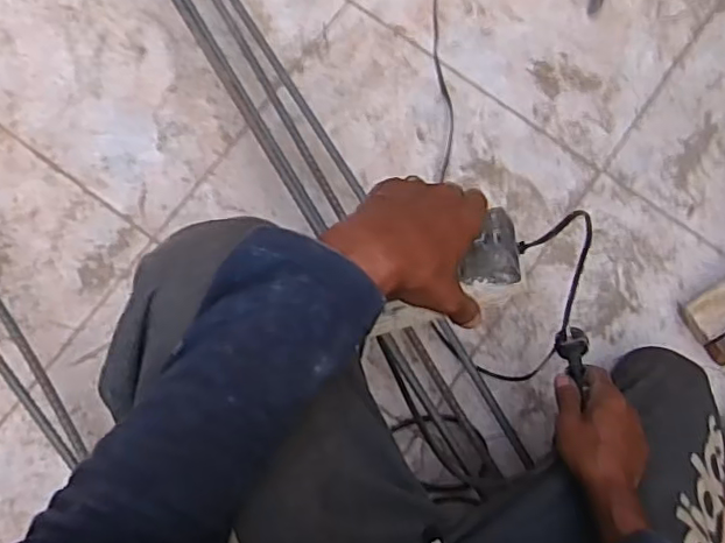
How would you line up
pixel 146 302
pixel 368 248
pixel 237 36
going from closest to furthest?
pixel 368 248, pixel 146 302, pixel 237 36

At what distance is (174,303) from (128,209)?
497 mm

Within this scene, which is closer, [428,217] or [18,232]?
[428,217]

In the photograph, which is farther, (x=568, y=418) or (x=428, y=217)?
(x=568, y=418)

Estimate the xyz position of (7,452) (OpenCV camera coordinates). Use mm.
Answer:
(-406, 209, 848)

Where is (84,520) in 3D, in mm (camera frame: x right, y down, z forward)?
(-137, 124, 363)

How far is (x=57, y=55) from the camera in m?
0.928

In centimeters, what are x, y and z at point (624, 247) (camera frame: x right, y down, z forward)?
(32.9, -3.1, 82.3)

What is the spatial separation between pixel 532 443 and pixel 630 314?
0.651 feet

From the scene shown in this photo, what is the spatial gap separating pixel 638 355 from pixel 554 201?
0.764ft

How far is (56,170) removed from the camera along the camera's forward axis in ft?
2.956

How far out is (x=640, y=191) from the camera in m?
0.834

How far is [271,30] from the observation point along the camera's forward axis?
0.911 meters

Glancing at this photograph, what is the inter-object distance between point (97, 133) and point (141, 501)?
0.656 meters

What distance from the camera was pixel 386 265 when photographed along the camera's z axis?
0.391 metres

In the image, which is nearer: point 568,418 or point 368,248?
point 368,248

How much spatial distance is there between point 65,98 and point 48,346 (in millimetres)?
319

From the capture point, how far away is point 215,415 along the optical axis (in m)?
0.379

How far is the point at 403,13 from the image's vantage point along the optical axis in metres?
0.902

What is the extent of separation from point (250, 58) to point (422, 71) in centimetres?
21.8

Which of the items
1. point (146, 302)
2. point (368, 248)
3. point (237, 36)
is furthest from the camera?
point (237, 36)

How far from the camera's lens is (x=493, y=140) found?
2.816 feet

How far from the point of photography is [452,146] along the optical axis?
2.830ft
